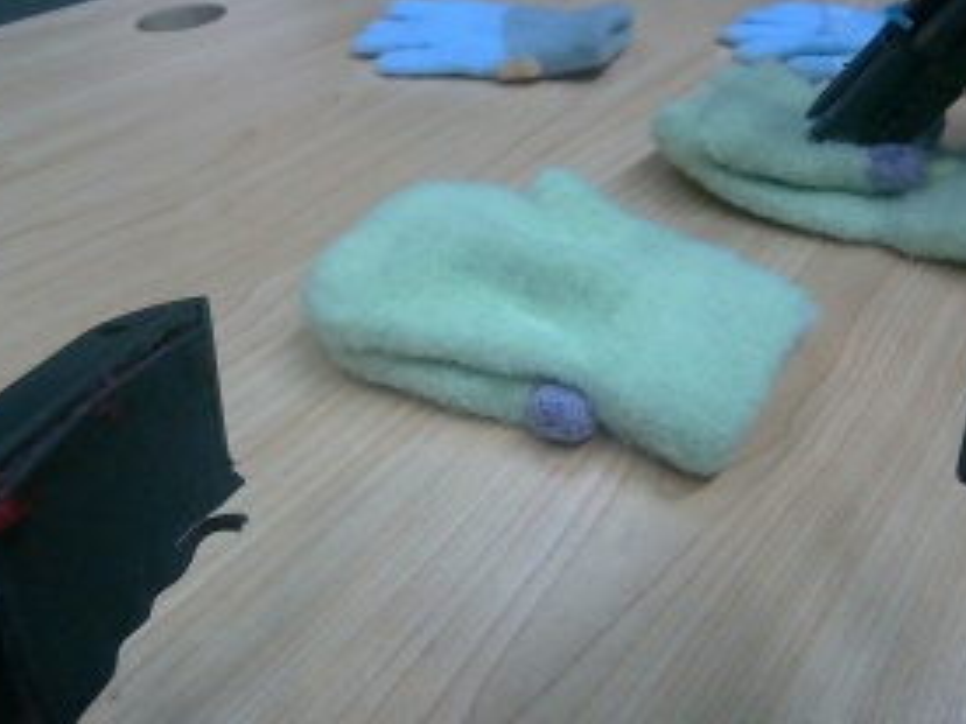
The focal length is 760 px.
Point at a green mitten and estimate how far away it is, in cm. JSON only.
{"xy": [523, 306], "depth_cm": 17.6}
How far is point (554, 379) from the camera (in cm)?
16.7
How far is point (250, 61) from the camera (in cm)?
37.1
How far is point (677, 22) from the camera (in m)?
0.379
